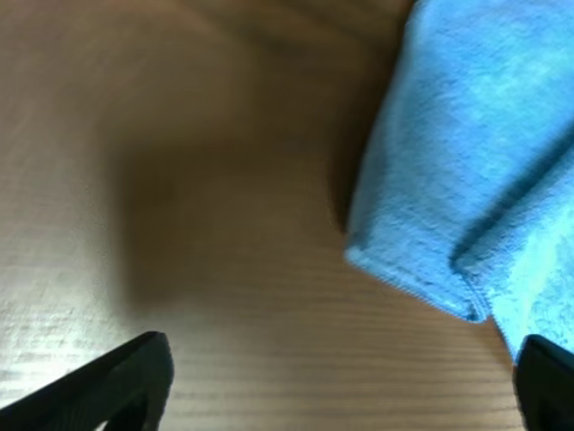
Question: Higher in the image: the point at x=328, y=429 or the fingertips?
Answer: the fingertips

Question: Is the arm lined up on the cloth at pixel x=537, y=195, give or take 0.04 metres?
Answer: no

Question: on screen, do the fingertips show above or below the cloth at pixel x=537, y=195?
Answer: below

